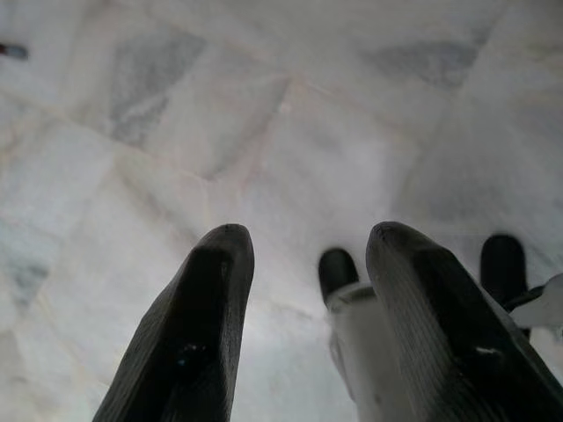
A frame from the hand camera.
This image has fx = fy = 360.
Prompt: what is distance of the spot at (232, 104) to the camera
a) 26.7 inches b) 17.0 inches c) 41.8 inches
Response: a

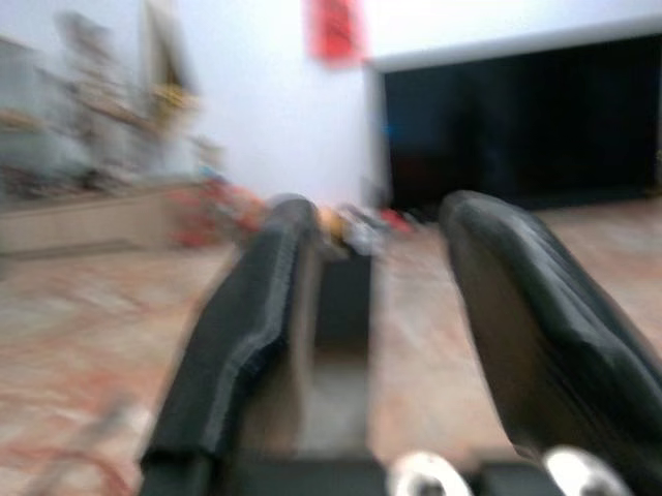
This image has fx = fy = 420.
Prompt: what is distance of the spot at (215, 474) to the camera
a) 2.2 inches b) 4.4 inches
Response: a

